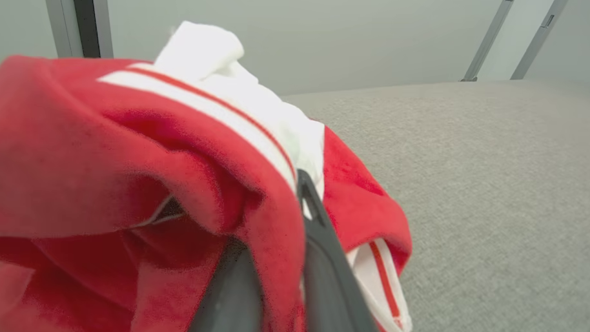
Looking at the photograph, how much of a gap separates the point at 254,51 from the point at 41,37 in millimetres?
338

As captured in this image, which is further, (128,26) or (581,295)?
(128,26)

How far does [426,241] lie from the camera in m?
0.19

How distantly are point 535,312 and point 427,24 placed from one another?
2.759 feet

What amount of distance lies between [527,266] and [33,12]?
590 millimetres

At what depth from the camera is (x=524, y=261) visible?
18.6 centimetres

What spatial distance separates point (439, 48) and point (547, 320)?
3.072 ft

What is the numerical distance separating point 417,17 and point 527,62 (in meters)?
0.32

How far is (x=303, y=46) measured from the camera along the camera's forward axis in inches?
26.12

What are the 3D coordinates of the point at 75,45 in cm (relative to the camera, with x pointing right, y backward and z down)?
(-32.8, -44.8, -18.0)

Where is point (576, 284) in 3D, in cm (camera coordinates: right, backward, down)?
(16.1, -17.8, 6.8)

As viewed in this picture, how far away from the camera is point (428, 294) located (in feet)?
0.53

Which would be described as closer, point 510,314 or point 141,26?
point 510,314

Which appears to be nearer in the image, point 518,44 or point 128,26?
point 128,26

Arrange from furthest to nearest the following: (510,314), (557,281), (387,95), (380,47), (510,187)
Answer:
(380,47), (387,95), (510,187), (557,281), (510,314)

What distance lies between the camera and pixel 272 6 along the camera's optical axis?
57.6 cm

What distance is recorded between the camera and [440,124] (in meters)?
0.31

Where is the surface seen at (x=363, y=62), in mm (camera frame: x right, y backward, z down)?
(170, -791, -261)

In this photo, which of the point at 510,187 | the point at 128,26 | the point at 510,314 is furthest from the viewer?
the point at 128,26

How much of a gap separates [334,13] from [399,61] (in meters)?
0.29

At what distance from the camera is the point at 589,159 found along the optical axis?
299mm

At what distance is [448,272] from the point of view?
0.566 feet

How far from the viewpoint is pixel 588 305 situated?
16.8 centimetres
